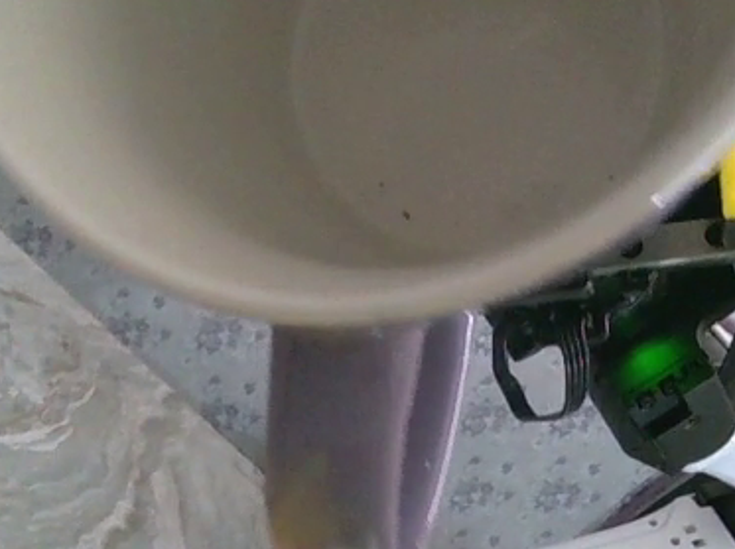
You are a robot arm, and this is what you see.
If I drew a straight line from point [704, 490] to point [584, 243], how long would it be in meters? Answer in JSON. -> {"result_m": 0.467}
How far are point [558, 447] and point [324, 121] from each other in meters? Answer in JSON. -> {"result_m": 0.637}
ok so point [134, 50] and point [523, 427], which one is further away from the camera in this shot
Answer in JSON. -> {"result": "point [523, 427]"}
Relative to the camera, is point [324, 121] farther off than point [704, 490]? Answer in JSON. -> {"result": false}
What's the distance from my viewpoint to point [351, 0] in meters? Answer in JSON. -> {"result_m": 0.157}
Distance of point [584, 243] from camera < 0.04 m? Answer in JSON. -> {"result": false}
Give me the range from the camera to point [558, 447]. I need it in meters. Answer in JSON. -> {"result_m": 0.732}
